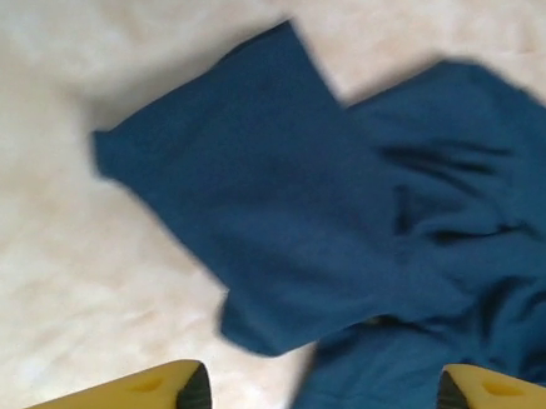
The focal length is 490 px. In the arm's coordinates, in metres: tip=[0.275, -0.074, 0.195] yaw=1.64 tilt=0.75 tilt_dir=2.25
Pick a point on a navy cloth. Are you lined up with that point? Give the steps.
Navy cloth: at (382, 230)
Going straight down, the gripper lands at: (99, 260)
Offset right in the picture ≈ 0.154 m
Offset up in the picture ≈ 0.009 m
Picture right, in the arm's axes = (cos(yaw), sin(yaw)) = (cos(1.64), sin(1.64)) = (-0.069, 0.998)
Picture up, in the arm's axes = (-sin(yaw), cos(yaw)) = (-0.998, -0.069)
Move = offset right · picture right + offset up · picture up = 0.154 · (-0.069, 0.998) + 0.009 · (-0.998, -0.069) = (-0.020, 0.153) m
New position = tip + move = (0.275, -0.074) + (-0.020, 0.153) = (0.255, 0.079) m
Distance to move = √((-0.020)² + 0.153²) = 0.154 m
Lined up (within 0.02 m)? 0.154 ≥ 0.02, so no
